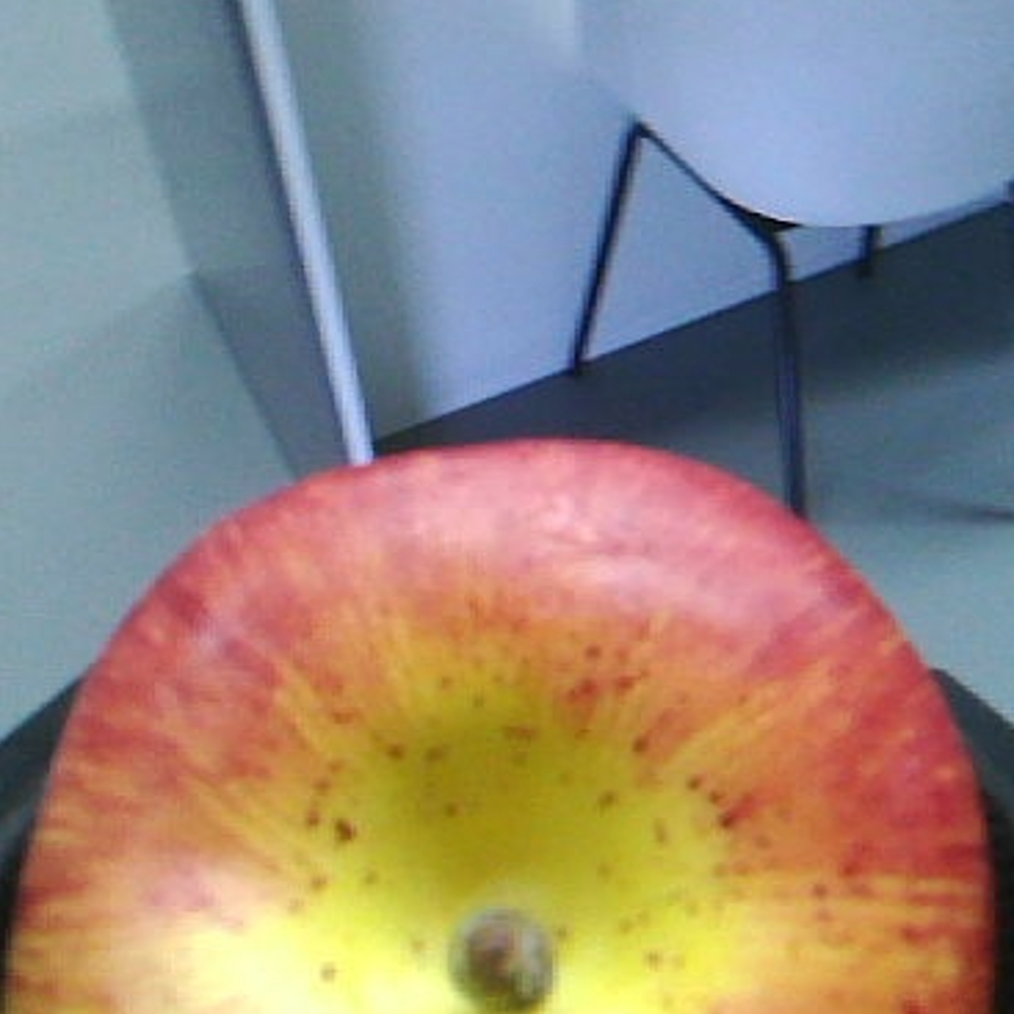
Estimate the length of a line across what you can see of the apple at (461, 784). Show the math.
Physical size ≈ 6.2 cm
Opposite edges: (48, 784), (976, 784)
Size in pixels = 976 - 48 = 928 px
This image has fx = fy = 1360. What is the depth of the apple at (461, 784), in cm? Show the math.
Depth = focal length · physical size / size in pixels = 1360 · 6.2 / 928 = 9.1 cm
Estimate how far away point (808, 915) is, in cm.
8.6
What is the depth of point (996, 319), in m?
1.906
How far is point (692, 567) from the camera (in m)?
0.097
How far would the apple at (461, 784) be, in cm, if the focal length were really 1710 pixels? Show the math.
Depth = focal length · physical size / size in pixels = 1710 · 6.2 / 928 = 11.4 cm
